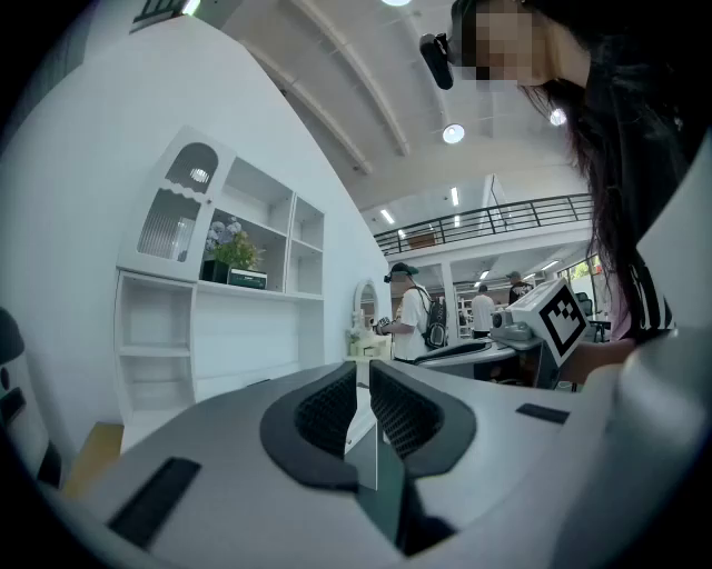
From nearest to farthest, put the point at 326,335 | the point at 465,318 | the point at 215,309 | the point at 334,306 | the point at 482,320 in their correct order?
the point at 215,309 < the point at 326,335 < the point at 334,306 < the point at 482,320 < the point at 465,318

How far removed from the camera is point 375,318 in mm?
2022

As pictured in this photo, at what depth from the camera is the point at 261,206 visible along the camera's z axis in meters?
0.982

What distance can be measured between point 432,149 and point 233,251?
565.0 cm

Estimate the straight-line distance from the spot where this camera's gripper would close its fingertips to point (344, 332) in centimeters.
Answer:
146.6

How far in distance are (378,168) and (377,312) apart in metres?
4.944

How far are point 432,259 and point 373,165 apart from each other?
3781 millimetres

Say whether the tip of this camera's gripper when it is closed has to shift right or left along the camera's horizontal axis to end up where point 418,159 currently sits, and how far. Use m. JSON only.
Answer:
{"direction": "right", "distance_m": 1.796}

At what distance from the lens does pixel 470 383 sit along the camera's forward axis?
64mm

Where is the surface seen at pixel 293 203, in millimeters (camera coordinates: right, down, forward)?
(-398, -477, 936)

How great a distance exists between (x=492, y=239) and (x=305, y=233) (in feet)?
11.955

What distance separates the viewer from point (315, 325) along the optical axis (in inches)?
41.33

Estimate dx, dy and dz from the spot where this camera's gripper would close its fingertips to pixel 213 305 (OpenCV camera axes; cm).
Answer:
(-73.0, 6.4, 56.9)

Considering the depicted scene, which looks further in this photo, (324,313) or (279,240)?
(324,313)

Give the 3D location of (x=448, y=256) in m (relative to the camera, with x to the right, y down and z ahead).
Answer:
(1.970, -0.557, 3.384)

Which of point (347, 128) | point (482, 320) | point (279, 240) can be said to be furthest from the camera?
point (347, 128)

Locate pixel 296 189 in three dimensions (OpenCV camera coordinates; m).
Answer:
(-0.514, -0.768, 1.249)

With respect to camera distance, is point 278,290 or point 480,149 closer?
point 278,290

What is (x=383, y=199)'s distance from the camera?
4.909 meters

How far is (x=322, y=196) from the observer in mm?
1549

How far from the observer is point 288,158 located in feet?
3.931

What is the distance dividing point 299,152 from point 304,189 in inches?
16.87

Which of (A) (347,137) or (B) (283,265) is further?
(A) (347,137)

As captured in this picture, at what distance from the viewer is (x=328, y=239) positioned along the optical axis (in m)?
1.534

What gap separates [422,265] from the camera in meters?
3.657

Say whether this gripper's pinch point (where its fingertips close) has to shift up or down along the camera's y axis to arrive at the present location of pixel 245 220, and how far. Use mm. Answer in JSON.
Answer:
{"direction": "up", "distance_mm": 339}

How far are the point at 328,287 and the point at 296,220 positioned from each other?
607mm
